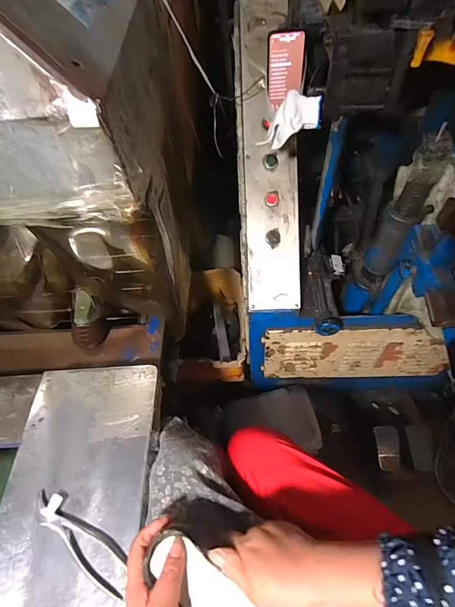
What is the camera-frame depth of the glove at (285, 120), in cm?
64.3
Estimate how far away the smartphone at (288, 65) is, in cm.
72.5
